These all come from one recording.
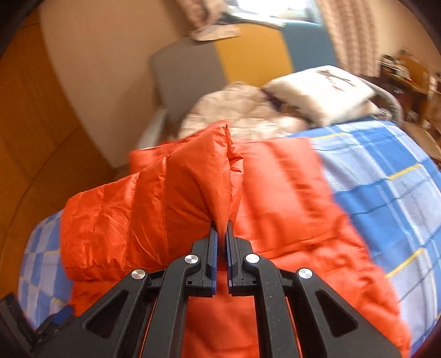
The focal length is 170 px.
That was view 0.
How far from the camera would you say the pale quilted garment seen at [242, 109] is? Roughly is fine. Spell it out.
seventy-one centimetres

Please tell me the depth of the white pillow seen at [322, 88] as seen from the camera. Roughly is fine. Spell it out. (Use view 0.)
fifty-one centimetres

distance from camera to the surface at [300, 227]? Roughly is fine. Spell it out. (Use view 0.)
eighteen centimetres

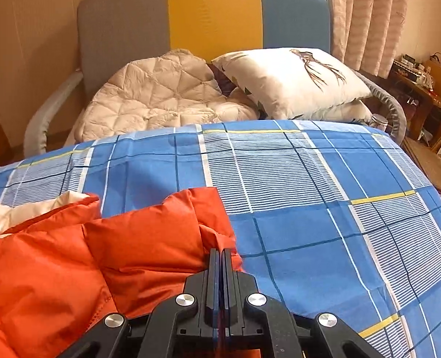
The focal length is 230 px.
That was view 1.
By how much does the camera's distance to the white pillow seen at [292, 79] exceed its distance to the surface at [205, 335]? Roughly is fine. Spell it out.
fifty-two centimetres

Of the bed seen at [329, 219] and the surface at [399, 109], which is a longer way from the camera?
the surface at [399, 109]

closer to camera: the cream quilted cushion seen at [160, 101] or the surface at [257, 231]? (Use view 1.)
the surface at [257, 231]

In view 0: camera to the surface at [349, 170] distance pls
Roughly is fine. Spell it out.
twenty-six centimetres

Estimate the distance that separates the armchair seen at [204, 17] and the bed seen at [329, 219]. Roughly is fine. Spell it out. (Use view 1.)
eighty-five centimetres

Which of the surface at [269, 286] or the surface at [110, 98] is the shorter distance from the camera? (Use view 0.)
the surface at [269, 286]

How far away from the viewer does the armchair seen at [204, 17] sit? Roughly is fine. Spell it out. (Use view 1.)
seventy-two centimetres

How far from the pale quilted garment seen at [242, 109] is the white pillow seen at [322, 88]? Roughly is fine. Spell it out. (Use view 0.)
thirty-seven centimetres

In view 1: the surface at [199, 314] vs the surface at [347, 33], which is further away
the surface at [347, 33]

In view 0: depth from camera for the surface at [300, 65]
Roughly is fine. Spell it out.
seventy-two centimetres

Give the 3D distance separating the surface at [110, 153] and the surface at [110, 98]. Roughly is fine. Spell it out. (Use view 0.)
fifty-seven centimetres

